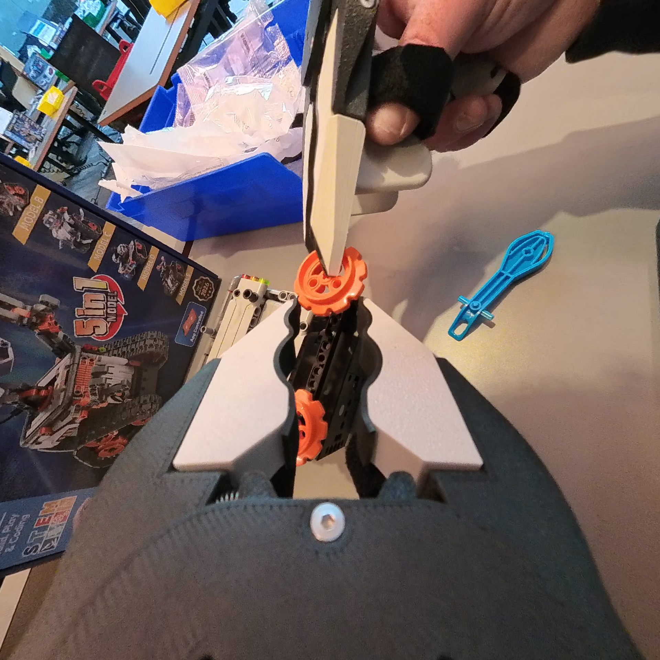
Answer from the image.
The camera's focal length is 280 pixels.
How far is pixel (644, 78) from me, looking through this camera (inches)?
8.1 inches from the camera.
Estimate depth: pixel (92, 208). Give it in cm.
Roughly 24.6 centimeters from the viewpoint.
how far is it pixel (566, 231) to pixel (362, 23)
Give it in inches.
Best guess: 7.6 inches.
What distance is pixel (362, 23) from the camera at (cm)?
Approximately 10.1 centimeters.
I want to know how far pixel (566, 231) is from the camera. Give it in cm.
20.1 centimeters from the camera.
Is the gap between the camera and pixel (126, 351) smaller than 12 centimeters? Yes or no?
no
